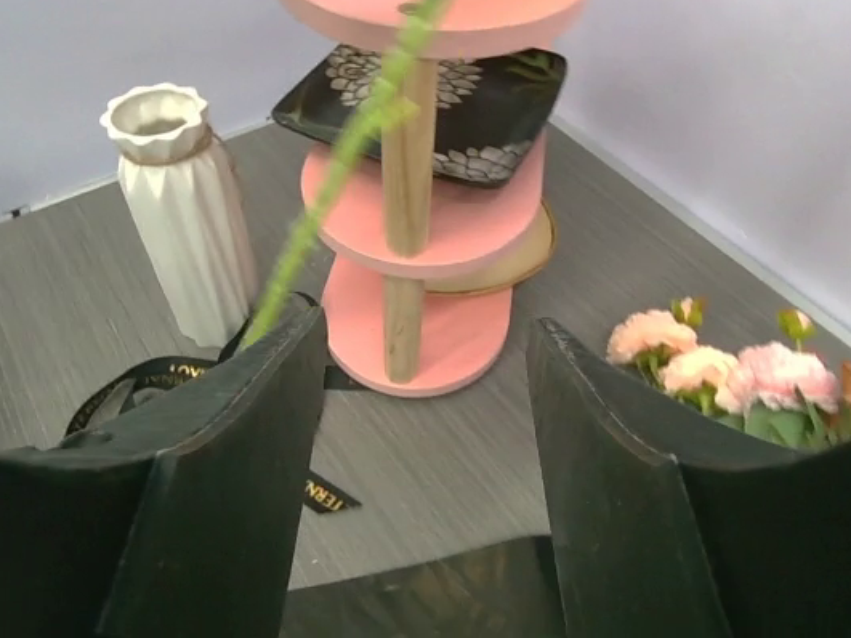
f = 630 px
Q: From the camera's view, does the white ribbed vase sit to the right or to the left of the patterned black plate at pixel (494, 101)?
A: Left.
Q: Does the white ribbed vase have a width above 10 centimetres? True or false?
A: False.
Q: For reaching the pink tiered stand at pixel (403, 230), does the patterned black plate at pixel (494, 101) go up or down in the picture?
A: Down.
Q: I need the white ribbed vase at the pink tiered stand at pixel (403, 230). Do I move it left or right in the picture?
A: Right.
